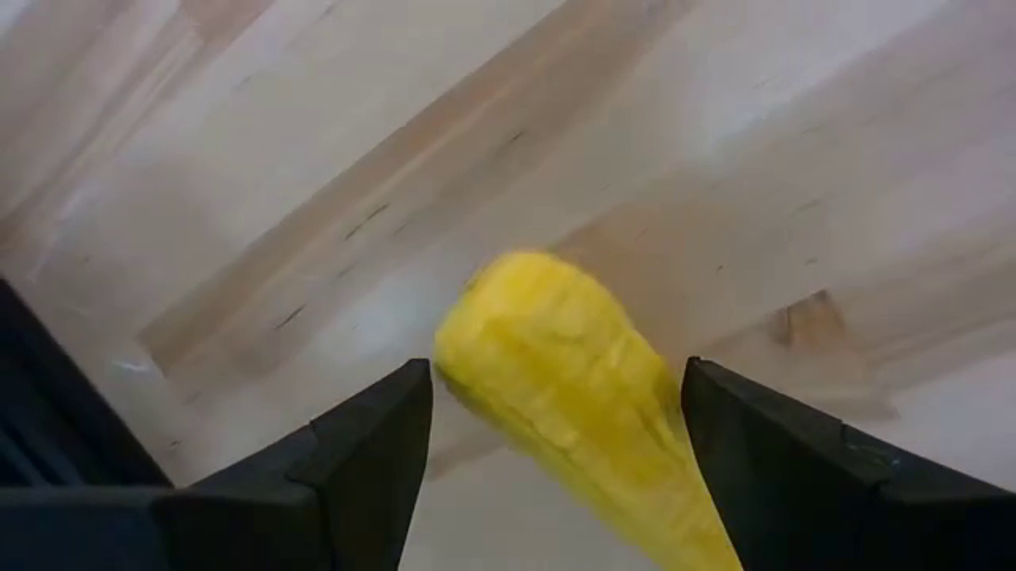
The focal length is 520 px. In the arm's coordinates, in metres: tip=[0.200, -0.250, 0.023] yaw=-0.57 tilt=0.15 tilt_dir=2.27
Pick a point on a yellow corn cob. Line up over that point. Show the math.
Yellow corn cob: at (565, 395)
Spot straight below the gripper: (562, 359)
Error right in the picture ≈ 0.000 m
Error up in the picture ≈ -0.008 m
Picture right, in the arm's axes = (cos(yaw), sin(yaw)) = (cos(-0.57), sin(-0.57)) = (0.842, -0.540)
Picture up, in the arm's axes = (-sin(yaw), cos(yaw)) = (0.540, 0.842)
Move = error right × picture right + error up × picture up = 0.000 × (0.842, -0.540) + (-0.008) × (0.540, 0.842) = (-0.004, -0.007) m
New position = tip + move = (0.200, -0.250) + (-0.004, -0.007) = (0.196, -0.257) m
Distance to move = √((-0.004)² + (-0.007)²) = 0.008 m
Lined up before moving (within 0.02 m)? 0.008 < 0.02, so yes
